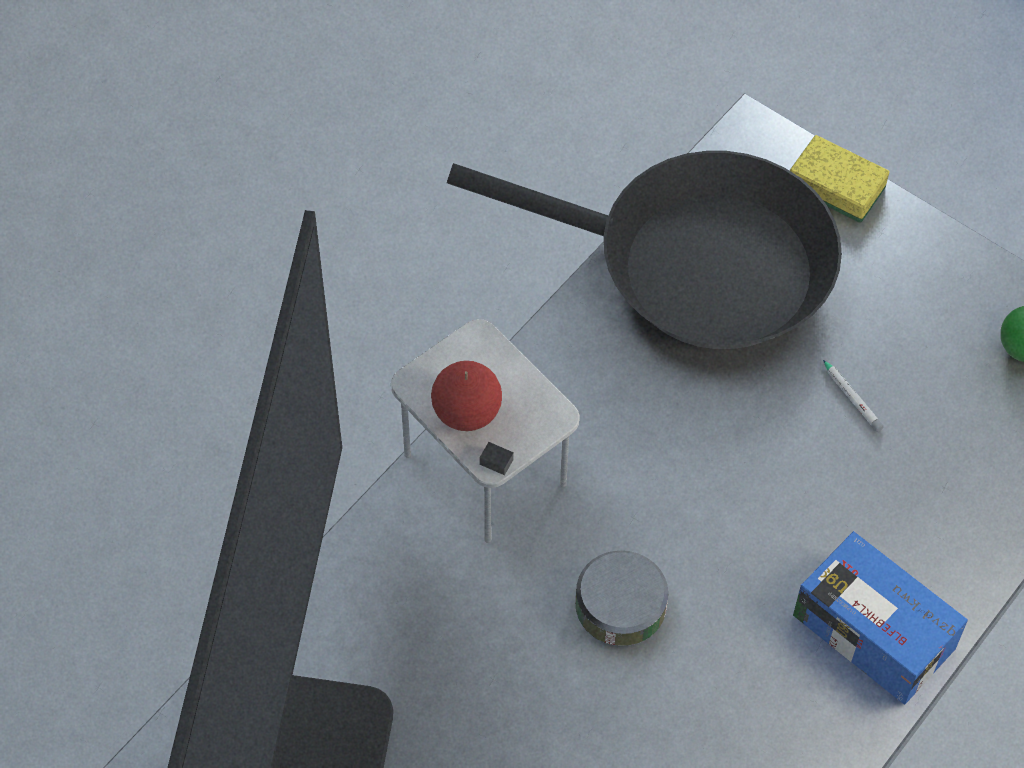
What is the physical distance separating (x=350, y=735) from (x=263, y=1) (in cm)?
166.3

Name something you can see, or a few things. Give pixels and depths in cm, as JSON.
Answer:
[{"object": "pan", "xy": [705, 244], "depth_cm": 227.5}, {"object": "pen", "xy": [854, 397], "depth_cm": 217.4}]

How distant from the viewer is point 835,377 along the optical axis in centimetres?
218.7

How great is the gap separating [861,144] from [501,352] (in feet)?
4.332

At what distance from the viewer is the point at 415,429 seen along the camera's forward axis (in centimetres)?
296.6

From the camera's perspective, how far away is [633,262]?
2.263 metres

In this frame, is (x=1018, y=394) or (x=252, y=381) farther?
(x=252, y=381)

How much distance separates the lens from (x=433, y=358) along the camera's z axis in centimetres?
205.1

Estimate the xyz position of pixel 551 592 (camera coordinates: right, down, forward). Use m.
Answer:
(0.037, 0.195, 2.069)

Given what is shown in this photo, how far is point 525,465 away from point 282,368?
1.282 ft

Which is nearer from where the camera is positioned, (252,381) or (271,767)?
(271,767)

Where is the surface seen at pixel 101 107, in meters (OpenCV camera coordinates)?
(-0.604, -0.407, 3.252)

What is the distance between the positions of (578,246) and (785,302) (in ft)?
2.996

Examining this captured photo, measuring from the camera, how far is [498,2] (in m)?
3.364

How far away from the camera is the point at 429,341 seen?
3.040m

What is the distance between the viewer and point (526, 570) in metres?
2.081

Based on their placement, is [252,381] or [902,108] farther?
[902,108]

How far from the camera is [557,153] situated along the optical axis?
10.541ft
